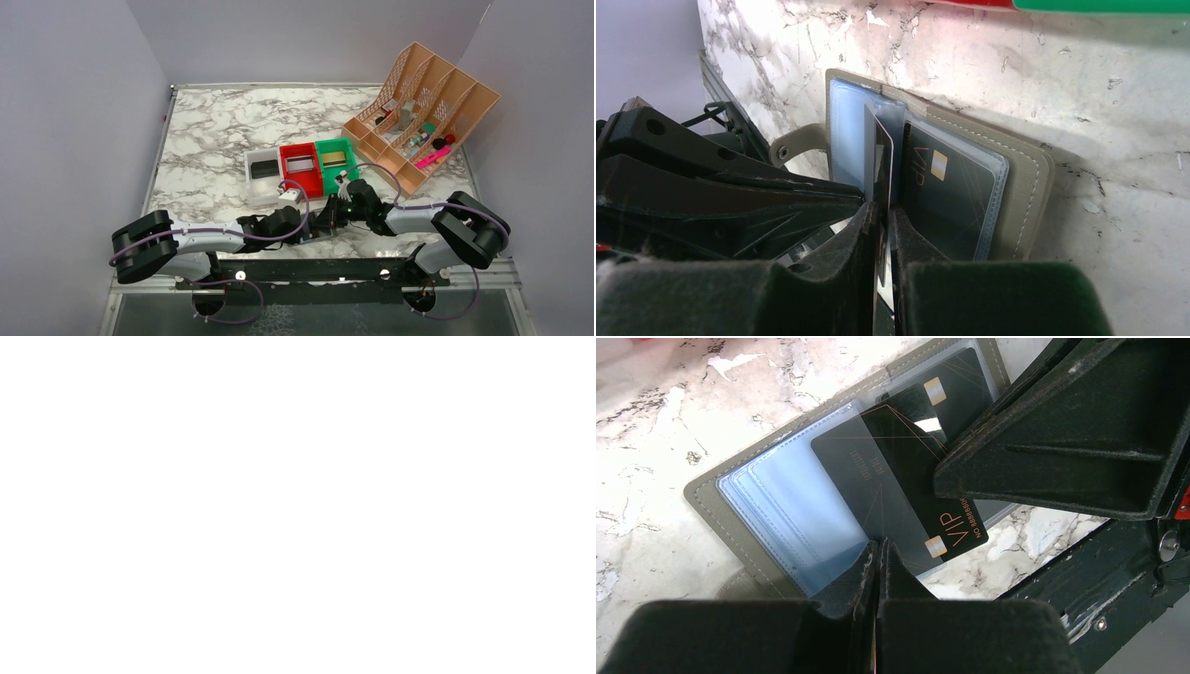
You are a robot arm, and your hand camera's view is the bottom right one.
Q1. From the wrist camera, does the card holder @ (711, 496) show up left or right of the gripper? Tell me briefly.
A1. Horizontally, the card holder @ (711, 496) is offset from the gripper to the left.

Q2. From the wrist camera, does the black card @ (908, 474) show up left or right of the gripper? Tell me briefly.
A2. Horizontally, the black card @ (908, 474) is offset from the gripper to the right.

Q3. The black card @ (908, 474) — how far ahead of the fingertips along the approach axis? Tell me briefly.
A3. To be level with the black card @ (908, 474), the gripper must still advance 0.024 meters.

